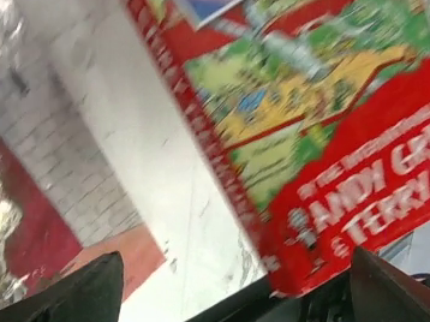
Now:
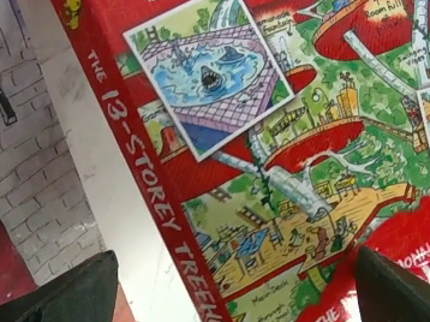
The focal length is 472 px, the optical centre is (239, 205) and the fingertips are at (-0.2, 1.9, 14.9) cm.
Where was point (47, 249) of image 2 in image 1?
[72, 194]
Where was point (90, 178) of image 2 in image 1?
[107, 135]
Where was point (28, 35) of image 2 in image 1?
[29, 20]
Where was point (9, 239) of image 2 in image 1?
[37, 187]
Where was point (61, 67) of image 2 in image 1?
[70, 43]
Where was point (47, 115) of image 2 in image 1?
[54, 86]
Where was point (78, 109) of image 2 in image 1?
[91, 76]
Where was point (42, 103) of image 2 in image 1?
[49, 76]
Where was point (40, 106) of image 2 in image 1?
[47, 78]
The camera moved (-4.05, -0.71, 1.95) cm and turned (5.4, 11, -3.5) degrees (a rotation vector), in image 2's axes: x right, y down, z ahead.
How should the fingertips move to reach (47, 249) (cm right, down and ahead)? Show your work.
Same point in image 1: (72, 194)
Lens distortion: small
Without the rotation = (72, 194) rotated by (-5.4, -11, 3.5) degrees = (-39, 226)
Parallax in x = -39 − 47 = -86 px
Pixels from centre = -39 − 239 = -278 px
Depth = (focal length × move right − pixels from centre × move ahead) ÷ parallax = (472 × (-4.05) − (-278) × 1.95) ÷ (-86) = (-1911.6 − (-542.1)) ÷ (-86) = -1369.5 ÷ (-86) = 15.9 cm
Right of the camera = (x − centre x) × depth ÷ focal length = (47 − 239) × 15.9 ÷ 472 = -6.5 cm
Down from the camera = (y − centre y) × depth ÷ focal length = (249 − 205) × 15.9 ÷ 472 = 1.5 cm
From the fingertips = (right, down, depth) − fingertips = (-6.5, 1.5, 15.9) − (-0.2, 1.9, 14.9) = (-6.3, -0.4, 1.0) cm
Between the fingers? no
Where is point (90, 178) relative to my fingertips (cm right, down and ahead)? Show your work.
Same point in image 1: (107, 135)
Lens distortion: small
Without the rotation = (107, 135) rotated by (-5.4, -11, 3.5) degrees = (8, 165)
Parallax in x = 8 − 90 = -82 px
Pixels from centre = 8 − 239 = -231 px
Depth = (focal length × move right − pixels from centre × move ahead) ÷ parallax = (472 × (-4.05) − (-231) × 1.95) ÷ (-82) = (-1911.6 − (-450.45)) ÷ (-82) = -1461.15 ÷ (-82) = 17.8 cm
Right of the camera = (x − centre x) × depth ÷ focal length = (90 − 239) × 17.8 ÷ 472 = -5.6 cm
Down from the camera = (y − centre y) × depth ÷ focal length = (178 − 205) × 17.8 ÷ 472 = -1.0 cm
From the fingertips = (right, down, depth) − fingertips = (-5.6, -1.0, 17.8) − (-0.2, 1.9, 14.9) = (-5.4, -2.9, 2.9) cm
Between the fingers? no
